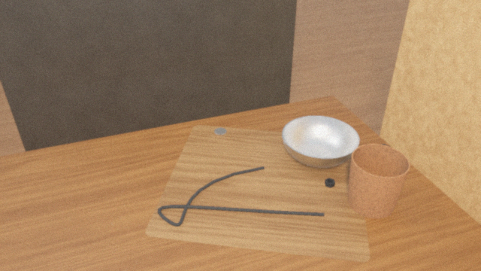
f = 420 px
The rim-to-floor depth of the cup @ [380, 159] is 8.7 cm.
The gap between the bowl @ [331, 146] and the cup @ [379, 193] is 3.3 cm.
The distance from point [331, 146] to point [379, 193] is 20.5 cm.
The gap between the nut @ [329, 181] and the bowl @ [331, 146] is 2.0 cm.
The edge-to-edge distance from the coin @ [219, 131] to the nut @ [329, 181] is 24.0 cm.
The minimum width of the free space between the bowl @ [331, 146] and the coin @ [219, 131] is 13.2 cm.
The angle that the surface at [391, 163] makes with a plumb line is 3°.
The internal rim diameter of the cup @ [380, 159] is 8.3 cm.
